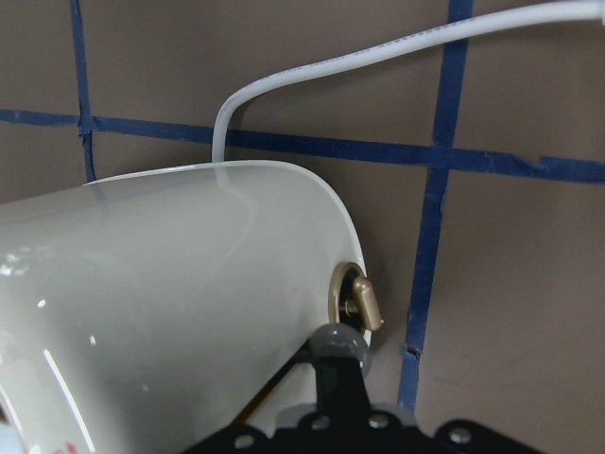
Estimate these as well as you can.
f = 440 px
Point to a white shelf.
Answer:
not found
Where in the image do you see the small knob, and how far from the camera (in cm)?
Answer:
(358,301), 19.0 cm
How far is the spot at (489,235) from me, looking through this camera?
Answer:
about 20.6 cm
